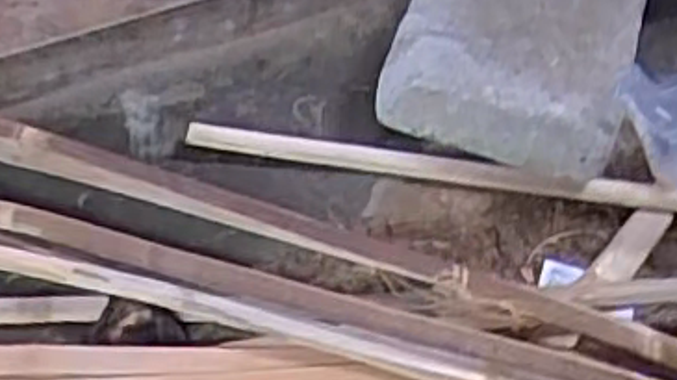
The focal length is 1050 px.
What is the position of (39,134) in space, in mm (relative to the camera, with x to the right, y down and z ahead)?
(-231, -43, 802)

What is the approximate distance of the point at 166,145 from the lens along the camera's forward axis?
899 millimetres

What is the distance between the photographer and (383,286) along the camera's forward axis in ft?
2.625

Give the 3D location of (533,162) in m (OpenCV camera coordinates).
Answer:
(0.163, -0.023, 0.881)

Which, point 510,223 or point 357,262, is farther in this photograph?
point 510,223

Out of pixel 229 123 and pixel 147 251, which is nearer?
pixel 147 251

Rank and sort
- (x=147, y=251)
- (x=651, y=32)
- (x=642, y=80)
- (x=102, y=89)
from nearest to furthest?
(x=147, y=251) < (x=642, y=80) < (x=102, y=89) < (x=651, y=32)

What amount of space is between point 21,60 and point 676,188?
56.0 centimetres

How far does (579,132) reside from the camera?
846 millimetres

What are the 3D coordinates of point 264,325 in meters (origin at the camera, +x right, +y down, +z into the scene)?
(-0.052, 0.095, 0.738)

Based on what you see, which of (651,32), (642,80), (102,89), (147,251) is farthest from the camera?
(651,32)

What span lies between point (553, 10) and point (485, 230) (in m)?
0.209

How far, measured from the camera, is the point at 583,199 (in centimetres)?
88.8

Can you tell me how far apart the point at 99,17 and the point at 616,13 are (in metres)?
0.456

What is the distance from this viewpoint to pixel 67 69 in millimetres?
908

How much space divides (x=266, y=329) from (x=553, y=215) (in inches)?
11.25

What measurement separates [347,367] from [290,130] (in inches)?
9.76

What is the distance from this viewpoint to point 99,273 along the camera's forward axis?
0.741 m

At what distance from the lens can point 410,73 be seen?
85.9 cm

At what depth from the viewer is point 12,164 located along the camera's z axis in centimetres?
80.2

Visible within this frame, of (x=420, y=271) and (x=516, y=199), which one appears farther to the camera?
(x=516, y=199)

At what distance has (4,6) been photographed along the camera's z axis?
91.1cm

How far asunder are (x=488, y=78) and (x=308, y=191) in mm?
174
